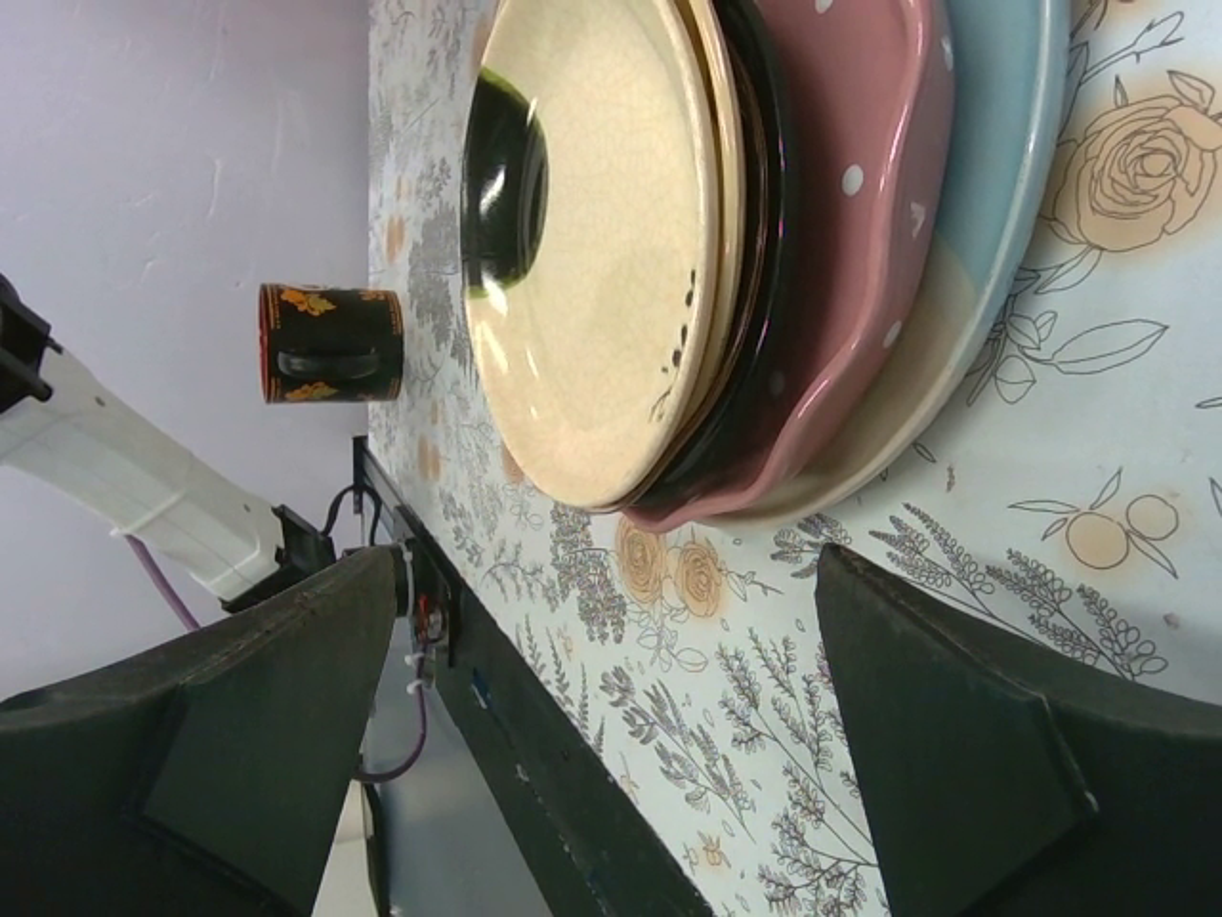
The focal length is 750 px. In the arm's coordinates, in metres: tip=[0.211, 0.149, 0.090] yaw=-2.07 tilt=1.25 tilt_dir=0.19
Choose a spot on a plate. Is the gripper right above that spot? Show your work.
Plate: pixel (592, 220)
Spot straight below the gripper: (891, 537)
Offset right in the picture ~ -0.069 m
Offset up in the picture ~ 0.087 m
Picture right, in the arm's axes = (cos(yaw), sin(yaw)) = (cos(-2.07), sin(-2.07)) = (-0.479, -0.878)
Picture up, in the arm's axes = (-sin(yaw), cos(yaw)) = (0.878, -0.479)
Move = offset right * picture right + offset up * picture up = -0.069 * (-0.479, -0.878) + 0.087 * (0.878, -0.479) = (0.109, 0.019) m
Target = tip + move = (0.211, 0.149) + (0.109, 0.019) = (0.320, 0.168) m
Length of the move = sqrt(0.109**2 + 0.019**2) = 0.111 m
Lined up (within 0.02 m)? 0.111 >= 0.02, so no
